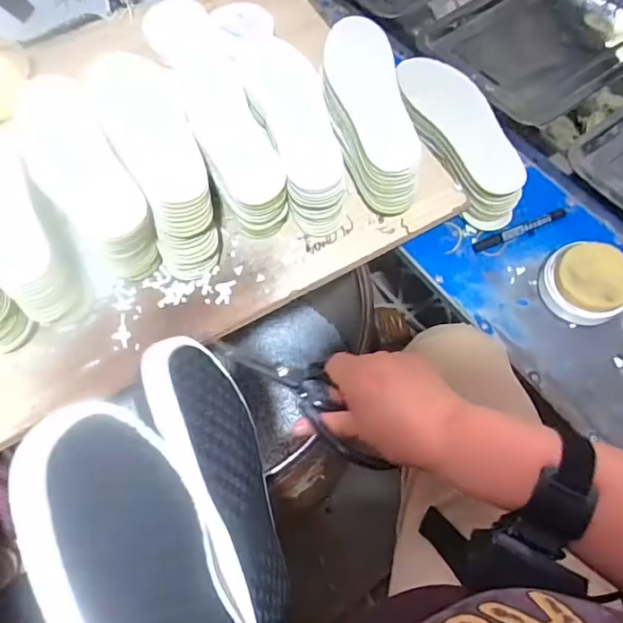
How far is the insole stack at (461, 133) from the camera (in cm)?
72.9
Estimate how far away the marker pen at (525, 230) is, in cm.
69.2
